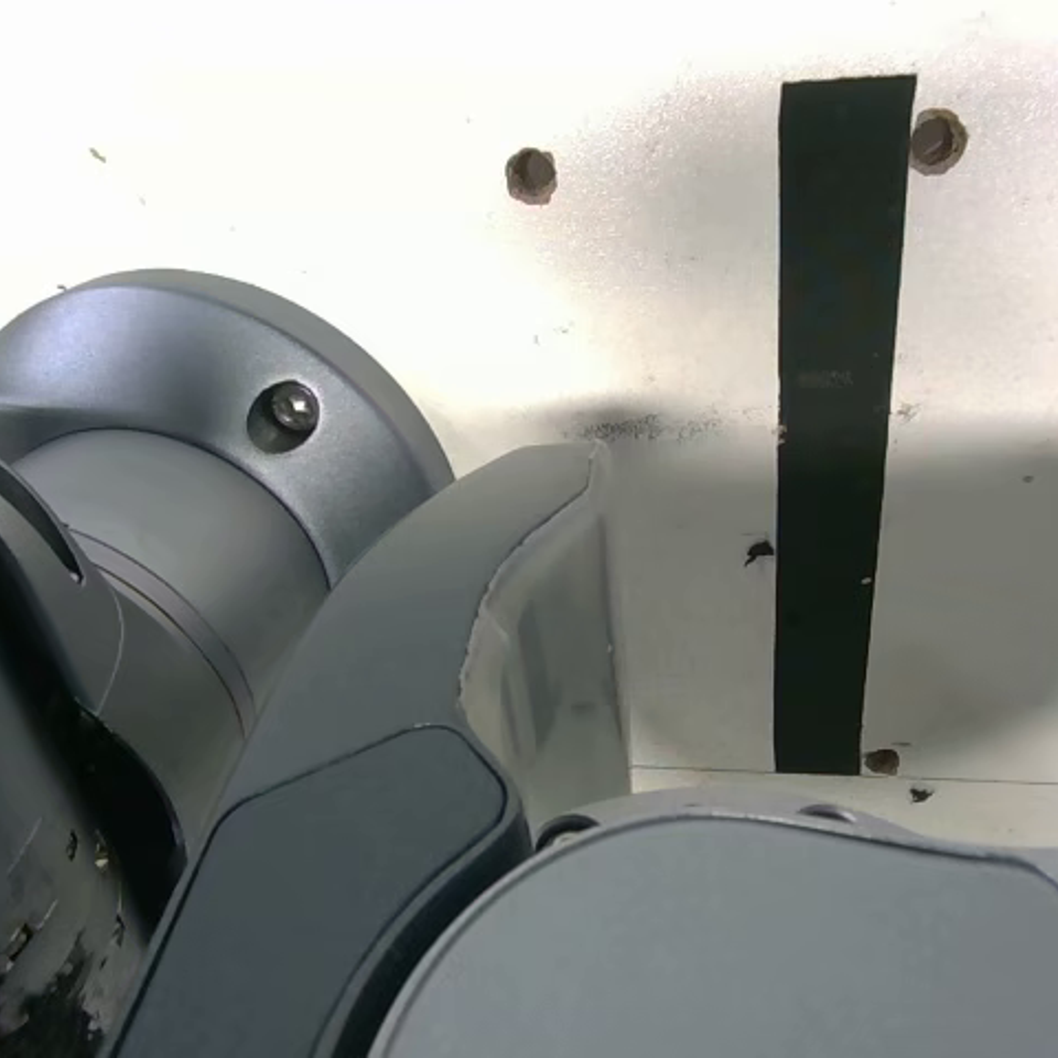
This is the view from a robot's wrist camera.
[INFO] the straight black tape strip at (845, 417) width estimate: 0.020 metres
